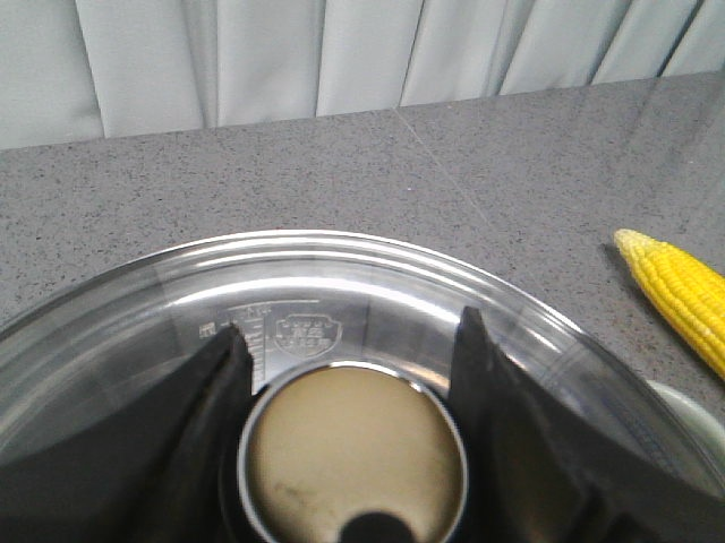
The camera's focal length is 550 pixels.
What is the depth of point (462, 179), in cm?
50.5
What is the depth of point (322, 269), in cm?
22.0
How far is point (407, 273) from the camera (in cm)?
22.1
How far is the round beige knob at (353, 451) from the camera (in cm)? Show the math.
Real size ~ 3.9 cm
Opposite edges: (238, 451), (465, 451)
Apparent size = 465 - 238 = 227 px
Depth = focal length * real size / apparent size = 550 * 3.9 / 227 = 9.4 cm
